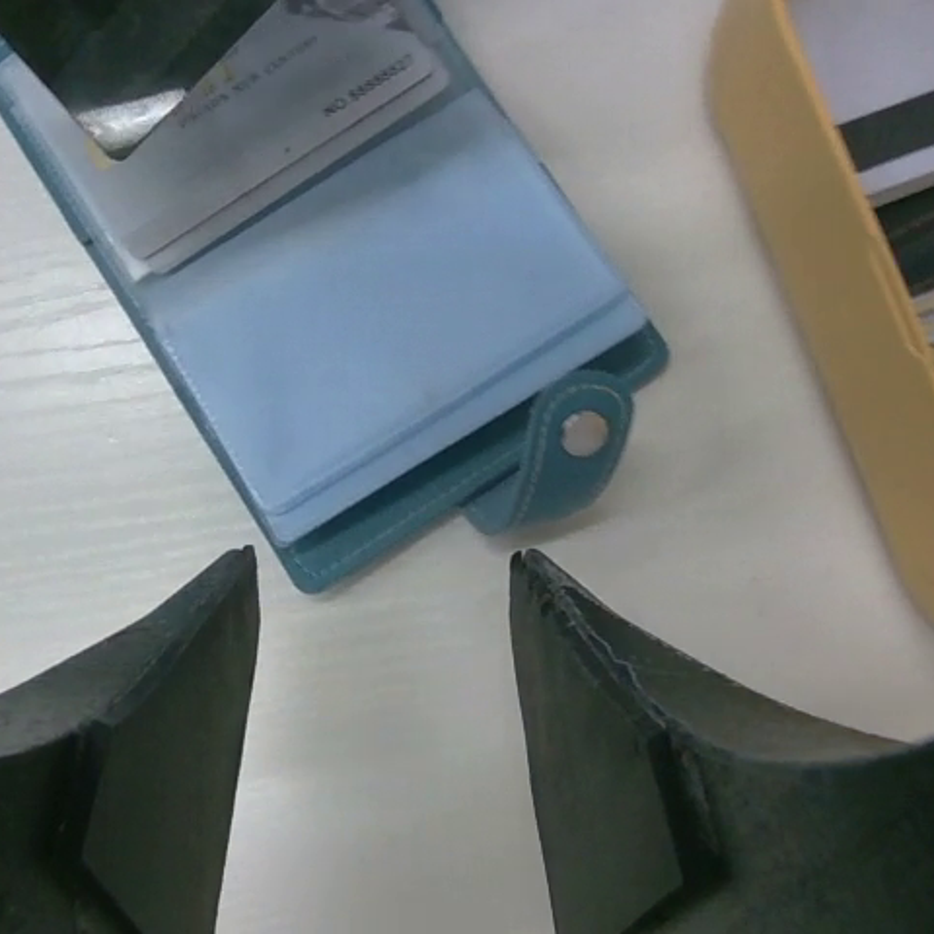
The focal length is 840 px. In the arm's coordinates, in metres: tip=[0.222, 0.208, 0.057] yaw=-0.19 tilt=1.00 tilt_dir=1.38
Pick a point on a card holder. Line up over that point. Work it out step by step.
Card holder: pixel (403, 341)
Going straight down, the gripper lands at: (381, 563)
Error right in the image ~ 0.004 m
Error up in the image ~ 0.051 m
Image right, in the arm's axes = (cos(yaw), sin(yaw)) = (cos(-0.19), sin(-0.19)) = (0.982, -0.189)
Image up, in the arm's axes = (-sin(yaw), cos(yaw)) = (0.189, 0.982)
Move = error right * image right + error up * image up = 0.004 * (0.982, -0.189) + 0.051 * (0.189, 0.982) = (0.014, 0.049) m
Goal = tip + move = (0.222, 0.208) + (0.014, 0.049) = (0.236, 0.257) m
Length of the move = sqrt(0.014**2 + 0.049**2) = 0.051 m
Already lined up (within 0.02 m)? 0.051 >= 0.02, so no
